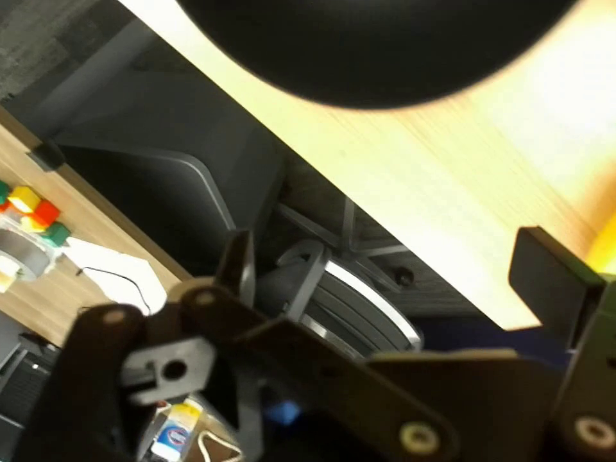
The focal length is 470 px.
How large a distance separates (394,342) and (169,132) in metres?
0.77

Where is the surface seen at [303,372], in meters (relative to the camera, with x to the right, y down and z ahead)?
(-0.001, 0.024, 0.080)

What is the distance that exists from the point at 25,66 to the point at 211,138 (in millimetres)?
884

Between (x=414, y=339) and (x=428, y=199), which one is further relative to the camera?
(x=414, y=339)

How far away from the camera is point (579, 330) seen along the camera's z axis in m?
0.12

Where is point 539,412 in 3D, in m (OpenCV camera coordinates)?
(0.039, 0.031, 0.080)

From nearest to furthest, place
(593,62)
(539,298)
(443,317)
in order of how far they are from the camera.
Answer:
(539,298) < (593,62) < (443,317)

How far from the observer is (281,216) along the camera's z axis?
1.42 metres

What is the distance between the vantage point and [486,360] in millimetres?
92

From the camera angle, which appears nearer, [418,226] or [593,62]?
[593,62]

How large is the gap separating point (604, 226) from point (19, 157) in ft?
2.95

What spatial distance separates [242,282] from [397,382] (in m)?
0.05

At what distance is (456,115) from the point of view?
0.27 m

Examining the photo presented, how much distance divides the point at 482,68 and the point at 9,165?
911mm

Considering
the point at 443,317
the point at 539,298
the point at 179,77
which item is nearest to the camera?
the point at 539,298

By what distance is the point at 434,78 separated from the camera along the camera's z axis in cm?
22.7

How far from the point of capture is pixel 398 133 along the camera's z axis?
0.30 meters

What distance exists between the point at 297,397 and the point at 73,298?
117.3 centimetres

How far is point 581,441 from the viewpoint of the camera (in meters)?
0.07

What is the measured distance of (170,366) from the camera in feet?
0.34

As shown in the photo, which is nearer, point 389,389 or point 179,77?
point 389,389

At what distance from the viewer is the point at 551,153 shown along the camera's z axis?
0.880ft

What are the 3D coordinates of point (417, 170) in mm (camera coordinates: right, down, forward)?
(73, -40, 312)
